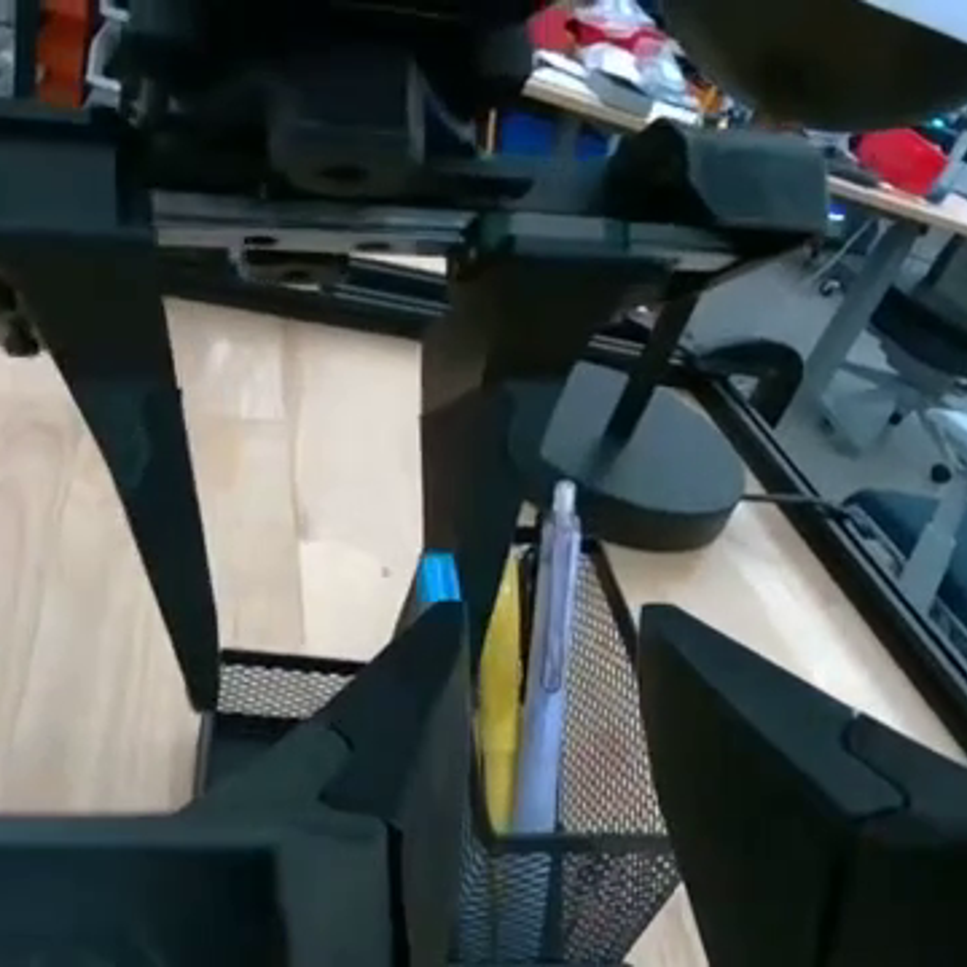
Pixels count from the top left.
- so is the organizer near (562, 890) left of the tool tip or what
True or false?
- False.
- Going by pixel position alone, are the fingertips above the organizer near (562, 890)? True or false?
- True.
